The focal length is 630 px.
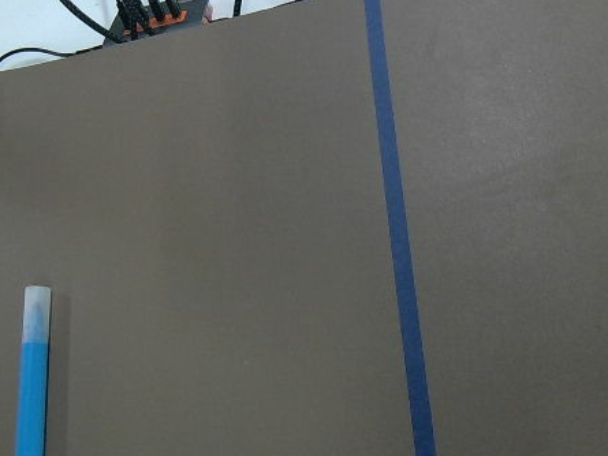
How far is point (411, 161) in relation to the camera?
0.366 meters

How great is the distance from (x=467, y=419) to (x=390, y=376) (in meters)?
0.043

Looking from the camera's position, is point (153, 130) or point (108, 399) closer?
point (108, 399)

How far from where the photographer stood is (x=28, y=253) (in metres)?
0.409

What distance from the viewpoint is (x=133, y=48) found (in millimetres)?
443

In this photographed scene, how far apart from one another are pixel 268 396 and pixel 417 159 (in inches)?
6.22

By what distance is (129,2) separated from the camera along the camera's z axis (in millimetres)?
515

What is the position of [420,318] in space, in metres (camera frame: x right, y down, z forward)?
(0.061, 0.048, 0.336)

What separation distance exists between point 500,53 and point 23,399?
1.134ft

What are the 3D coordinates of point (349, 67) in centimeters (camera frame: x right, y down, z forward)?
(2.8, -10.1, 39.6)

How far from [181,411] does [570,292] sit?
216 mm

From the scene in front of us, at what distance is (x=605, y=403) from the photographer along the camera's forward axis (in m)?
0.304

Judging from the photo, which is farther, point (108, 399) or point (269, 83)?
point (269, 83)

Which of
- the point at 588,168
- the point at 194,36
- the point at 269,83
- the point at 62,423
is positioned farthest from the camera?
the point at 194,36

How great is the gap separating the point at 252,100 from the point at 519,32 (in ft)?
0.547

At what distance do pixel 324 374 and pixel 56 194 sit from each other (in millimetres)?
220

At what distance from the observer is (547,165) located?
0.347 m

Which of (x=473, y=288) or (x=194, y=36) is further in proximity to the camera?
(x=194, y=36)

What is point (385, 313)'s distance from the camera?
1.121ft

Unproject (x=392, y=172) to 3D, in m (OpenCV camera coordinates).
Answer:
(0.051, -0.032, 0.367)

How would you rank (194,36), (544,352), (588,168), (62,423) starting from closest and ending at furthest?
(544,352), (588,168), (62,423), (194,36)

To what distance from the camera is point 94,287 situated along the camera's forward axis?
38.9 cm

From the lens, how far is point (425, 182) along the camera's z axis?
36.0cm
